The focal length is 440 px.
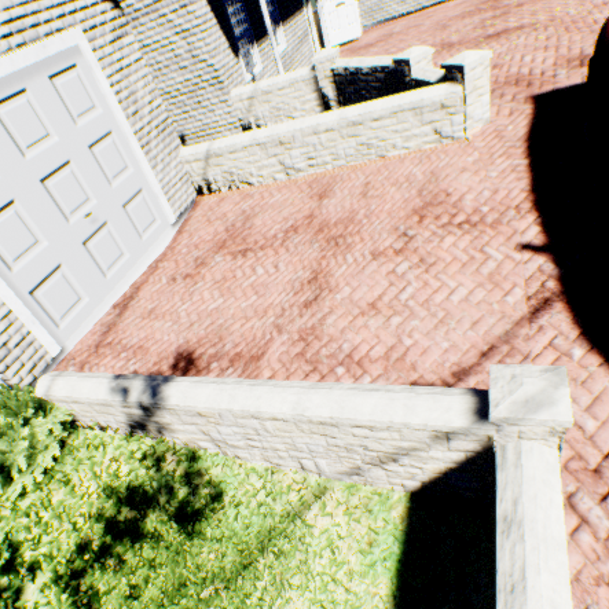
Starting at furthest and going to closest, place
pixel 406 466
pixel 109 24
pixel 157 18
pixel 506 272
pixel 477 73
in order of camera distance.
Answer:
pixel 157 18
pixel 109 24
pixel 477 73
pixel 506 272
pixel 406 466

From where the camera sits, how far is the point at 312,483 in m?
4.18

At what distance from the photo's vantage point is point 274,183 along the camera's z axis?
8.07 m

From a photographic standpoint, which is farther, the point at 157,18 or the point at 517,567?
the point at 157,18

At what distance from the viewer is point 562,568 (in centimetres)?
243

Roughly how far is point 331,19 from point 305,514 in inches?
653

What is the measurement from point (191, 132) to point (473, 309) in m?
8.39

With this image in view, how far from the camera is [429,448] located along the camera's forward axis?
340 centimetres

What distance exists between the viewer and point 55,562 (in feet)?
13.2

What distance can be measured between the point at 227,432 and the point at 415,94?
5.41 m

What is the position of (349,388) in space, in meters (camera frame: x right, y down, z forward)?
(0.36, 0.69, 3.56)

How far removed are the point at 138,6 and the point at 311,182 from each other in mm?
5432

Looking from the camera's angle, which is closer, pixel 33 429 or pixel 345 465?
pixel 345 465

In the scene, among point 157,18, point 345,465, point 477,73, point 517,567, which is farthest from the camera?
point 157,18

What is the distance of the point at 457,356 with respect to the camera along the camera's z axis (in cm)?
459

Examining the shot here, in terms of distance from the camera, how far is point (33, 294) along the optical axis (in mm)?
5376

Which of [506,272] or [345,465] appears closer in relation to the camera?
[345,465]

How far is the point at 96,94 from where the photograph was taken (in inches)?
259

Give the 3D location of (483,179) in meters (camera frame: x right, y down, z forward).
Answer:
(2.33, -1.61, 6.19)

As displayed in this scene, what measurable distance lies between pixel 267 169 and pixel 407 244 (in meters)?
3.35

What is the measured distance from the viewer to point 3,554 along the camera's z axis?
4.26 meters

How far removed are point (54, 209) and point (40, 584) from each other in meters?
4.49

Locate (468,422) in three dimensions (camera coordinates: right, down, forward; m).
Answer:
(1.13, 0.84, 3.09)
